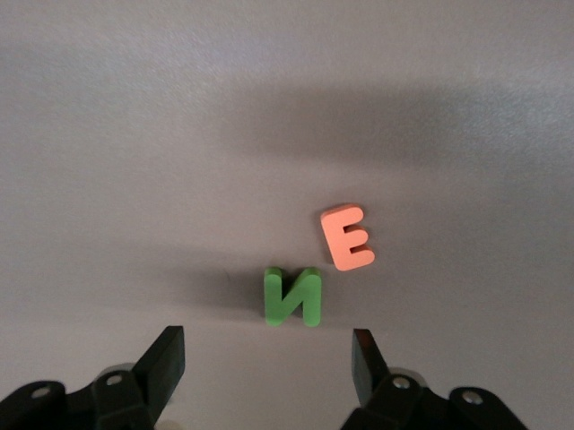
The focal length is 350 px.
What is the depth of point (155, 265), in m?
0.19
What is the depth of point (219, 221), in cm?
18.0
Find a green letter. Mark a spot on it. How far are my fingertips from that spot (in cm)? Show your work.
Where the fingertips would meet: at (268, 350), depth ≈ 16.4 cm
Green letter: at (303, 293), depth ≈ 18.4 cm
Ahead = object depth − fingertip depth = 18.4 − 16.4 = 2.0 cm
Right of the fingertips ≈ 1.8 cm
Down from the fingertips ≈ -2.3 cm
Straight-line distance = √(ahead² + right² + down²) = √(2.0² + 1.8² + (-2.3)²) = 3.5 cm
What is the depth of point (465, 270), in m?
0.19
